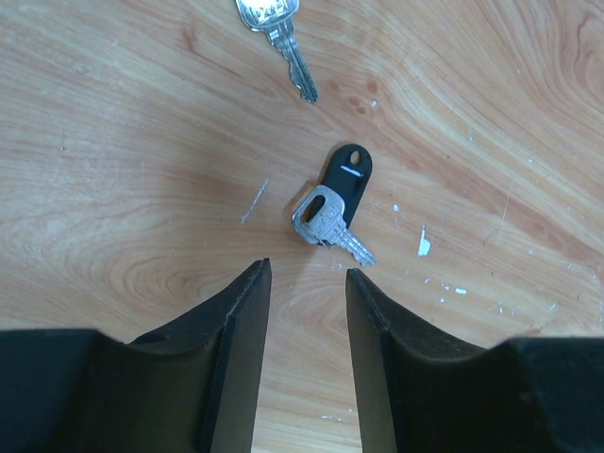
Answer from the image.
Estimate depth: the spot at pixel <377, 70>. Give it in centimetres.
about 16.3cm
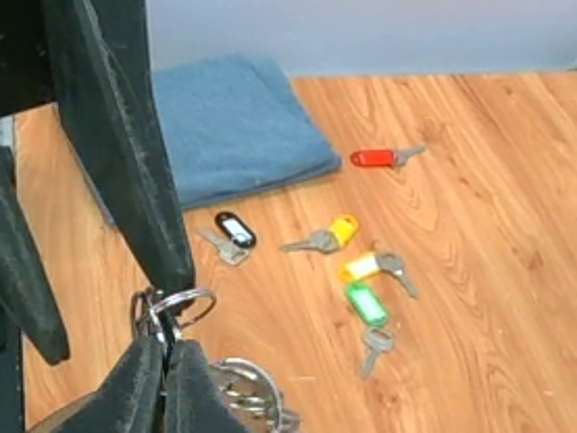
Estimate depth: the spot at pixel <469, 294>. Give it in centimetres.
about 72.8cm
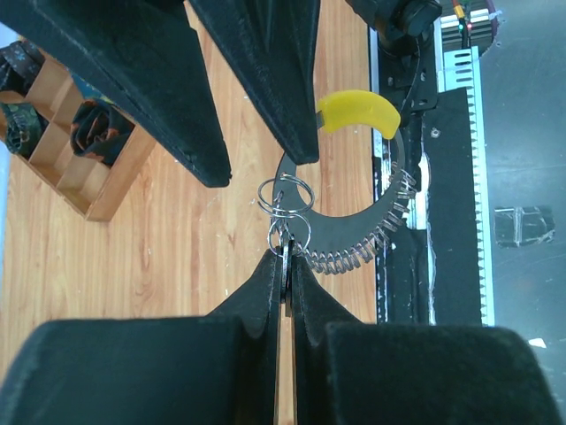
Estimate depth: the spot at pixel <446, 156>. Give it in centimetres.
about 42.1cm
